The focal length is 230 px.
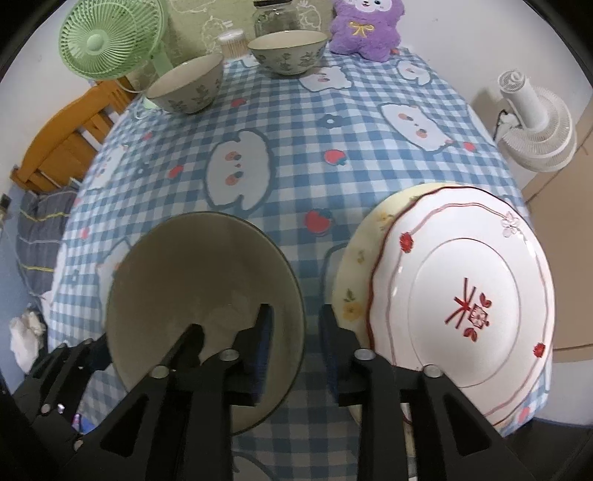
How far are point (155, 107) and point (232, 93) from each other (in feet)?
0.593

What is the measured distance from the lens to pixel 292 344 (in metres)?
0.102

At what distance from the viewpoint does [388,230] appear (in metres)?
0.132

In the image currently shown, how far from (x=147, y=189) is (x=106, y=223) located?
0.258 feet

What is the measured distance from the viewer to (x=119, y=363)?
0.095 m

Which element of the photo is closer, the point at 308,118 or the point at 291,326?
the point at 291,326

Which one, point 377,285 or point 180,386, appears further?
point 377,285

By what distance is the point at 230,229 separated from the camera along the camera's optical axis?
123 millimetres

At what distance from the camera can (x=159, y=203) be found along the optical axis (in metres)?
0.223

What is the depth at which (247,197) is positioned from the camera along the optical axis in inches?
8.28

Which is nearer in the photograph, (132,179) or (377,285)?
(377,285)

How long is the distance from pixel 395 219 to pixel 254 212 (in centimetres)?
12.4

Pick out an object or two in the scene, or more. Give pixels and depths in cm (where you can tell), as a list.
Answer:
- white fan (537, 122)
- yellowish plate (355, 266): 13.4 cm
- large grey-green bowl (200, 281): 14.2 cm

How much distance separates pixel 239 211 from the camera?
20.6 cm

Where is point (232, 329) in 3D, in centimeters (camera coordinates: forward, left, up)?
(14.4, 4.2, -5.1)

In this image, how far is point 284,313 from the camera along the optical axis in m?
0.110

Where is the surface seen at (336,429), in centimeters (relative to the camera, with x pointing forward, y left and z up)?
(13.5, -3.2, -13.4)

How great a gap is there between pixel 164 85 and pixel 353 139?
30.8 cm
